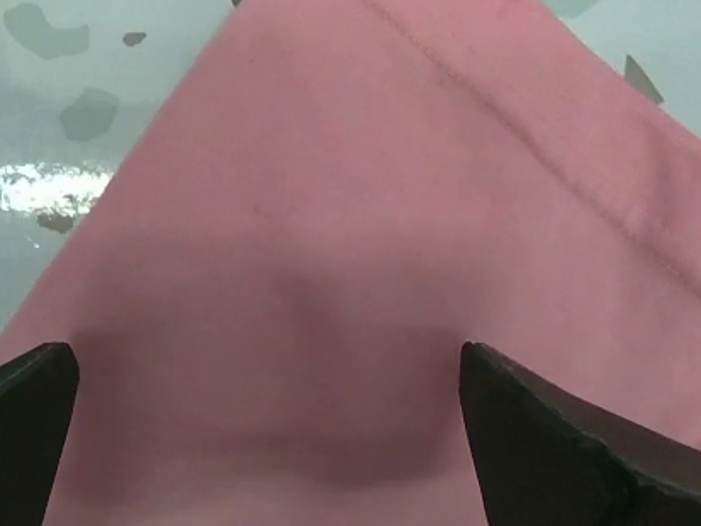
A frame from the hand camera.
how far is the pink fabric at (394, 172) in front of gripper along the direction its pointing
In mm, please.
34 mm.
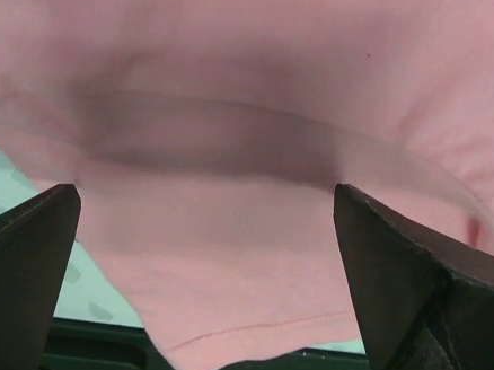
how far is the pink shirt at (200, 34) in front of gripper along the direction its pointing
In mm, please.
21 mm.
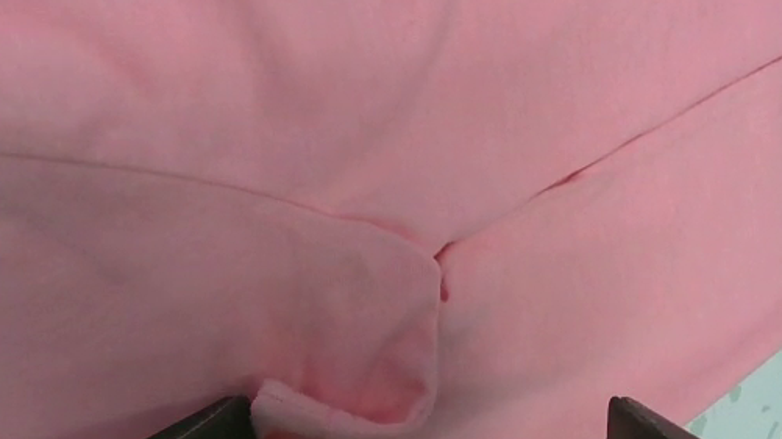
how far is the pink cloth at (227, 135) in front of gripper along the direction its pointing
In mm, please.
40 mm.
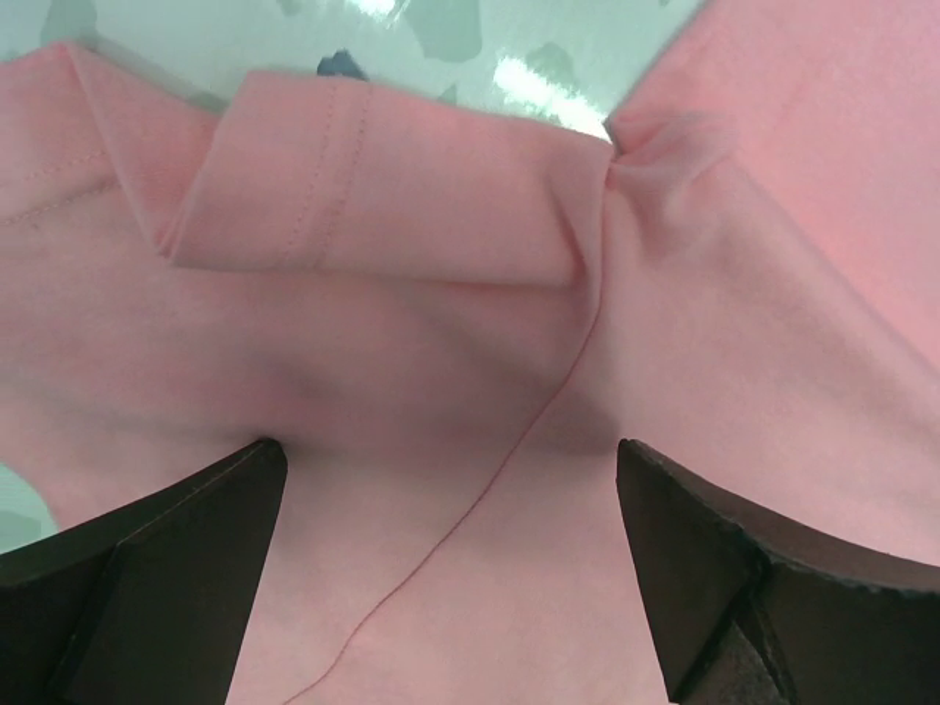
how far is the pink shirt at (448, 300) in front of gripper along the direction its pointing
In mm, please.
20 mm.
